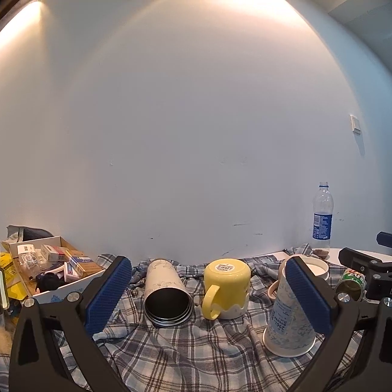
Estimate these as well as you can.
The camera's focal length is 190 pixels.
<question>Estimate the distance that separates the yellow mug seen at [227, 286] and the spot at pixel [237, 104].
(1) 324 millimeters
(2) 500 millimeters
(3) 771 millimeters</question>
<answer>2</answer>
<question>Along the viewing direction, how far away is the yellow mug seen at [227, 286]?
(1) 972 millimeters
(2) 510 millimeters
(3) 268 millimeters</question>
<answer>3</answer>
<question>What distance is there between the spot at pixel [189, 173] and the spot at pixel [291, 349]?
(1) 102 millimeters
(2) 456 millimeters
(3) 48 millimeters
(4) 216 millimeters</question>
<answer>2</answer>
<question>What's the length of the vector from the spot at pixel [241, 274] to the spot at pixel [195, 194]?
(1) 2632 millimeters
(2) 275 millimeters
(3) 584 millimeters
(4) 1240 millimeters</question>
<answer>2</answer>
<question>What's the distance to the spot at pixel [237, 104] from the camera position?
(1) 1006 millimeters
(2) 513 millimeters</question>
<answer>2</answer>
<question>Work out how far the spot at pixel [320, 337] is from the spot at pixel [132, 117].
(1) 333 millimeters
(2) 640 millimeters
(3) 1228 millimeters</question>
<answer>2</answer>
